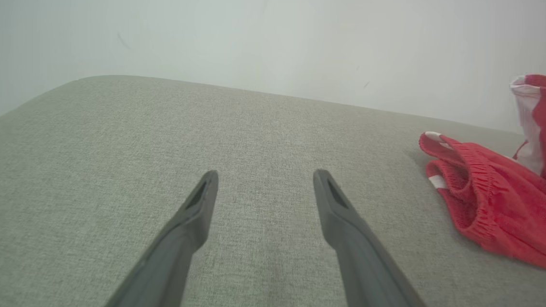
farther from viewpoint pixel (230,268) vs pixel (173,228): pixel (230,268)
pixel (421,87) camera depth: 23.9 in
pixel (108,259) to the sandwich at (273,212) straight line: no sandwich in this image
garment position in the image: (498,199)
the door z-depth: can't see any door
